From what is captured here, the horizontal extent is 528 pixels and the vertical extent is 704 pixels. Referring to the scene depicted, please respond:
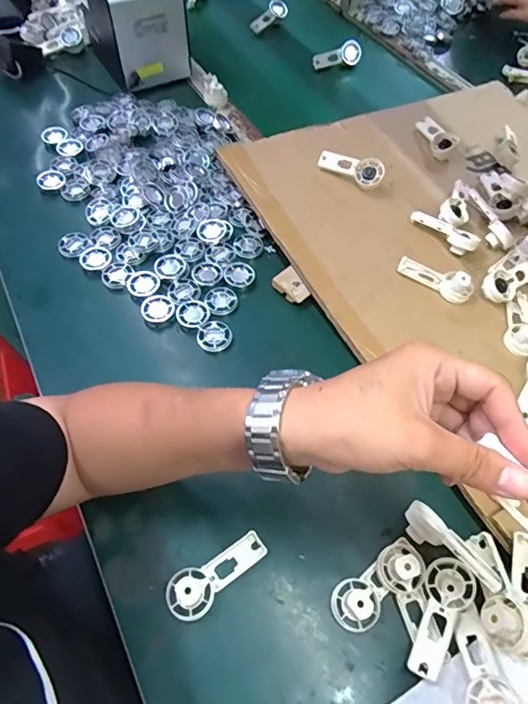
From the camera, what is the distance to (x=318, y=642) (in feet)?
1.30

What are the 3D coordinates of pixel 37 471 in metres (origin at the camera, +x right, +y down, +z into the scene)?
(-0.162, 0.086, 0.340)

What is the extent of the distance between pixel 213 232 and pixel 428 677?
530 mm

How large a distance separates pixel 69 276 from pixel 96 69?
569mm

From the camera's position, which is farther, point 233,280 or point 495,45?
point 495,45

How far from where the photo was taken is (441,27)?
3.440 ft

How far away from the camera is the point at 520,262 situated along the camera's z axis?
2.044 ft

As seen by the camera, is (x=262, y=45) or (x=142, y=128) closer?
(x=142, y=128)

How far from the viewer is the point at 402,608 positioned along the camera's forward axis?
0.40 meters

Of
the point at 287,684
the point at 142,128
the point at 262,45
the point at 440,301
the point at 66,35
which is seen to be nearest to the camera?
the point at 287,684

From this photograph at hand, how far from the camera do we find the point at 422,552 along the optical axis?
0.43m

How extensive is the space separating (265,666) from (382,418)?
27.2cm

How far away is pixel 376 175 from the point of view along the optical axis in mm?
661

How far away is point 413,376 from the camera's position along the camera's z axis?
0.26m

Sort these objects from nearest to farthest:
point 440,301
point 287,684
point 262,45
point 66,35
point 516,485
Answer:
point 516,485 → point 287,684 → point 440,301 → point 66,35 → point 262,45

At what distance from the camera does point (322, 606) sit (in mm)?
411

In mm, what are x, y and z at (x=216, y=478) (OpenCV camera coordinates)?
(-48, 127, 476)

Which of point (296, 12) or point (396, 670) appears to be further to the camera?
point (296, 12)

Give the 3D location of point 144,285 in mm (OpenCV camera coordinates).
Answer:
(-148, -82, 586)

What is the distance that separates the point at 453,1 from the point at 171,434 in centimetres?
125.9

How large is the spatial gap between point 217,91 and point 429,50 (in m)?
0.49

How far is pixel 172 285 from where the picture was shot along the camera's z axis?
58.8cm

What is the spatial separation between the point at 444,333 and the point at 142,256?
0.39 m
